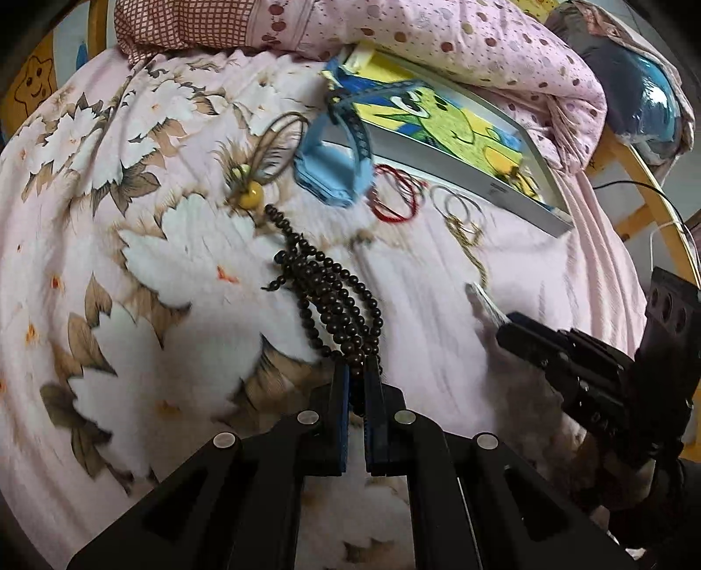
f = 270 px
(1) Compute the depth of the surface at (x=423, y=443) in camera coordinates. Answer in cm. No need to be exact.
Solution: about 7 cm
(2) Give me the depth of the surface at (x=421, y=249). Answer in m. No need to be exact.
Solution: about 0.19 m
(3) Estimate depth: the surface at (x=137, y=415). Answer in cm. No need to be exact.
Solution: about 9 cm
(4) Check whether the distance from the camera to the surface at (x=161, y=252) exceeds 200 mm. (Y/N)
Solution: N
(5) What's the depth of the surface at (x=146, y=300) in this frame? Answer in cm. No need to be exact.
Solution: about 11 cm
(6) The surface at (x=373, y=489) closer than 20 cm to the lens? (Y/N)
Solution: Y
